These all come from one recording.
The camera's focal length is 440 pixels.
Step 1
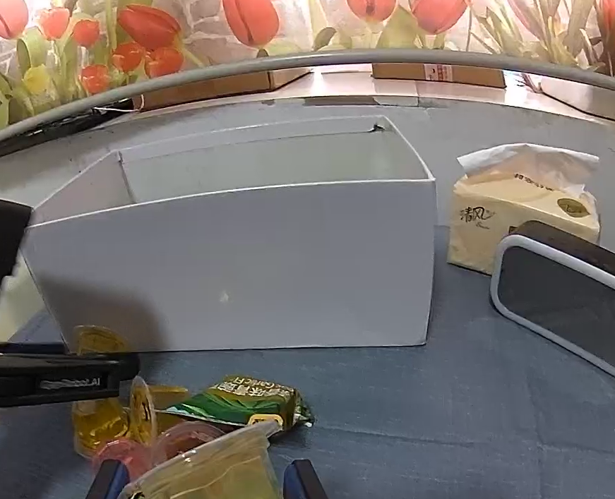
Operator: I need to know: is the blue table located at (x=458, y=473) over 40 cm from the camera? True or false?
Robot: false
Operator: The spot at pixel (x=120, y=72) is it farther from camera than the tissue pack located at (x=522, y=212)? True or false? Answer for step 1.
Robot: true
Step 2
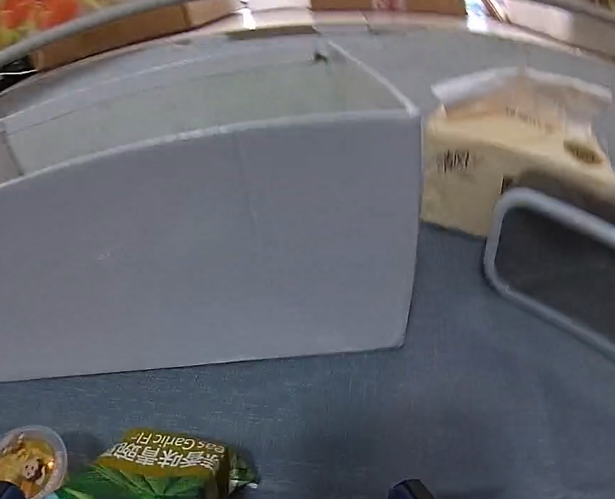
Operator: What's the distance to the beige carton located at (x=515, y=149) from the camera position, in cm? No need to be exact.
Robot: Roughly 24 cm from the viewpoint.
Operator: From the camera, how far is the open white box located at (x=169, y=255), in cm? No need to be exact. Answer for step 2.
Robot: Approximately 17 cm.
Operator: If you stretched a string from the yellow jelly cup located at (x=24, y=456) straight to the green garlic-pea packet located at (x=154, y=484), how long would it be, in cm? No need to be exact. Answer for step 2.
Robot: Approximately 7 cm.
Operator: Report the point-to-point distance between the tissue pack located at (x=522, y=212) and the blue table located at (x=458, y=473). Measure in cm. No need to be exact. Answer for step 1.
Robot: Estimated: 22 cm.
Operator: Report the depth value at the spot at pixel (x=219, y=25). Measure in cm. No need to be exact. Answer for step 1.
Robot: It's roughly 48 cm from the lens.
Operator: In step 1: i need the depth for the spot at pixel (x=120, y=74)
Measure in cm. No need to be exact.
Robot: Depth: 52 cm.
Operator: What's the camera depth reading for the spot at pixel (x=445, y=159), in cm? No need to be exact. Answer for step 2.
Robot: It's roughly 27 cm from the lens.
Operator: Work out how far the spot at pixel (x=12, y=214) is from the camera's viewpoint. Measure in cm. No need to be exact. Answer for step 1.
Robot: About 17 cm from the camera.
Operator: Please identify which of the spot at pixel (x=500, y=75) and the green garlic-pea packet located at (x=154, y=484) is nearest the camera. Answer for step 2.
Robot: The green garlic-pea packet located at (x=154, y=484).
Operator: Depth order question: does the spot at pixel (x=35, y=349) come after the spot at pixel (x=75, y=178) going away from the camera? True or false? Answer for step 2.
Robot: true
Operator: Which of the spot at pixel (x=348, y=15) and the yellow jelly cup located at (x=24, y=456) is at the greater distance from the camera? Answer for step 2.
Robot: The spot at pixel (x=348, y=15) is more distant.
